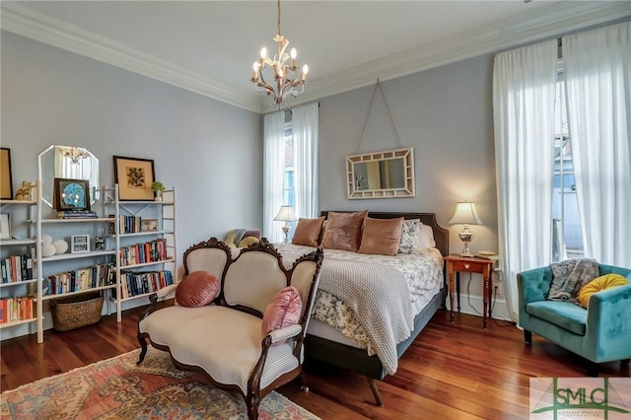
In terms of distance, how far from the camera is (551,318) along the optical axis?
2.49 metres

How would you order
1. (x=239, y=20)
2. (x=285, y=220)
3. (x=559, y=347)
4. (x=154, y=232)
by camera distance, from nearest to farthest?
1. (x=559, y=347)
2. (x=239, y=20)
3. (x=154, y=232)
4. (x=285, y=220)

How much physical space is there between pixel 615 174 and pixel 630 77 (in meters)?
0.89

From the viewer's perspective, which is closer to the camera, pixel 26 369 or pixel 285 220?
pixel 26 369

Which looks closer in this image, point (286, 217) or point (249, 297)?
point (249, 297)

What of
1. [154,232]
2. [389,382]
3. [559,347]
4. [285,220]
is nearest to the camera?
[389,382]

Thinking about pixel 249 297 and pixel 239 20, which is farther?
pixel 239 20

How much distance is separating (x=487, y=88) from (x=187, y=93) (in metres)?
4.15

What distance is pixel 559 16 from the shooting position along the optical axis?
3.04 metres

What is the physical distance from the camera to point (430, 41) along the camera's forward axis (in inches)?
146

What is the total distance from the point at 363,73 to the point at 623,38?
274 centimetres

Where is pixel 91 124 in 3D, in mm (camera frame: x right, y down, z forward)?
(-2696, -1025, 3561)

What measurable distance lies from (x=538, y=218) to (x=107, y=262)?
502 centimetres

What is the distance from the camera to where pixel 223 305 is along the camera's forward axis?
2.56m

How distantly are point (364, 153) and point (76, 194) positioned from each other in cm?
368

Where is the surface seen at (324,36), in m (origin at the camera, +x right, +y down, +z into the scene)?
(0.11, -2.08, 3.56)

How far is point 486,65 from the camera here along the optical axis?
352 cm

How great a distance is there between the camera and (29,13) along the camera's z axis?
302 cm

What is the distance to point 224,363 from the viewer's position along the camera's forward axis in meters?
1.69

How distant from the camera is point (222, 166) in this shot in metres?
5.07

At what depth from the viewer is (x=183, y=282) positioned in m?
2.58

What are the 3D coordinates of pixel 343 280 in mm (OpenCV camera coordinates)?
(197, 495, 2078)

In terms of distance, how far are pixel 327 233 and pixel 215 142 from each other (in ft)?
8.39
